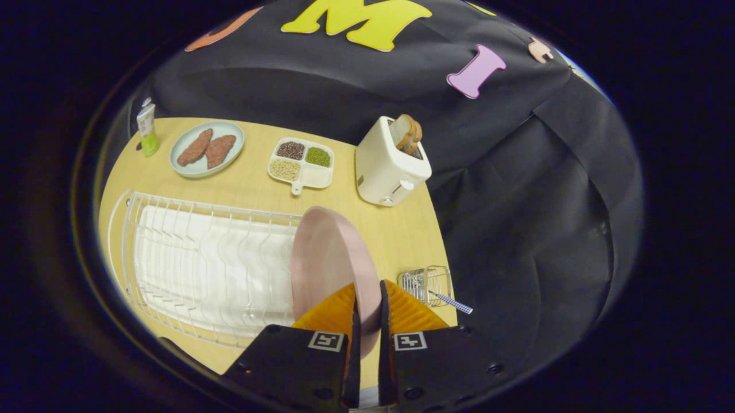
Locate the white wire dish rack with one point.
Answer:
(189, 252)

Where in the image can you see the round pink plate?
(324, 258)

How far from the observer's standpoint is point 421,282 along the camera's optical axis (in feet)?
1.154

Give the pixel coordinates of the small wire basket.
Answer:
(424,283)

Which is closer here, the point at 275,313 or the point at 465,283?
the point at 275,313

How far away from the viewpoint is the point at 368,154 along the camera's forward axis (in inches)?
17.66

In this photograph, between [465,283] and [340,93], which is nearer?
[340,93]

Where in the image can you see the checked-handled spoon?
(453, 302)

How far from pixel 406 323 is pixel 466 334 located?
3.5cm

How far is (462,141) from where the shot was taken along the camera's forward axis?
0.716 m

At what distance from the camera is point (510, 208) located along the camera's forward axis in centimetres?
67.6

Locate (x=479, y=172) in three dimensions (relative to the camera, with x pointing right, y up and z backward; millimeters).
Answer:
(550, 232, -818)

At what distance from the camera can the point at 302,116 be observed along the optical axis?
50.6 centimetres

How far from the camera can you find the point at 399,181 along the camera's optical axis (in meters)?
0.405

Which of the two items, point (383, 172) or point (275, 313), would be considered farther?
point (383, 172)

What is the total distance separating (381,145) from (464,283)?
34.53 inches

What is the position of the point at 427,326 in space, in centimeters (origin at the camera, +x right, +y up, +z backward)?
(2.9, -7.0, -7.6)

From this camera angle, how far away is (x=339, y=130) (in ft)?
1.953

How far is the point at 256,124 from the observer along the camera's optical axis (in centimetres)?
42.5

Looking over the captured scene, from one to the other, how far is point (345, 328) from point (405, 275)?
32.3 cm

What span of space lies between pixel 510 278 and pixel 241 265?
968 mm
